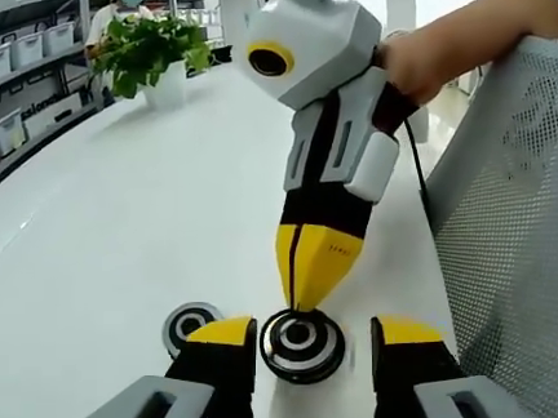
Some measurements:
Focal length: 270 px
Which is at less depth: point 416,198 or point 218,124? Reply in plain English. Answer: Comparing how far point 416,198 and point 218,124 are from the camera, the nearer is point 416,198.
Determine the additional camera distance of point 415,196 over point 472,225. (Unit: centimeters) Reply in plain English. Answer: Point 415,196 is more remote from the camera than point 472,225 by 7.0cm.
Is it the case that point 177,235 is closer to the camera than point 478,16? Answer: No
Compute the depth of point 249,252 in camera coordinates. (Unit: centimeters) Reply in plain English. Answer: The depth of point 249,252 is 21.9cm.
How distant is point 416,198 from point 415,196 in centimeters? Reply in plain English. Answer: The distance of point 415,196 from point 416,198 is about 0.3cm.
